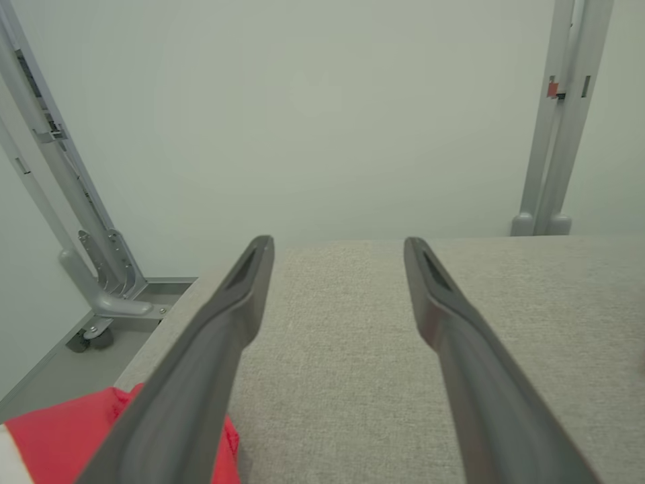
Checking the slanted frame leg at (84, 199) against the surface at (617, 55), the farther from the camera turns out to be the slanted frame leg at (84, 199).
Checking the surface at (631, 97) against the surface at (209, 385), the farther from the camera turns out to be the surface at (631, 97).
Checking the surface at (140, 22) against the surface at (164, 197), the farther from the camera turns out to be the surface at (164, 197).
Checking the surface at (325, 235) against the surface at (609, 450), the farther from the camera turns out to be the surface at (325, 235).
